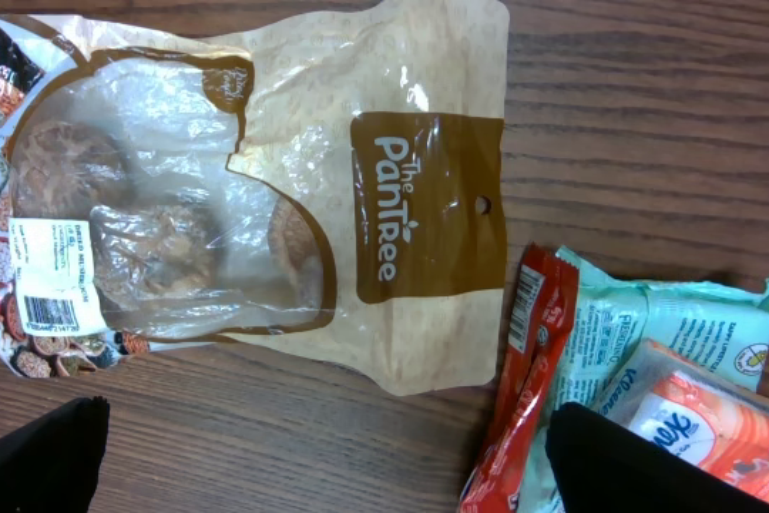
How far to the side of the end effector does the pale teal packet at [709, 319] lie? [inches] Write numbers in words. Right five inches.
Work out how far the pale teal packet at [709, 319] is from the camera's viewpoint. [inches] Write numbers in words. Six inches.
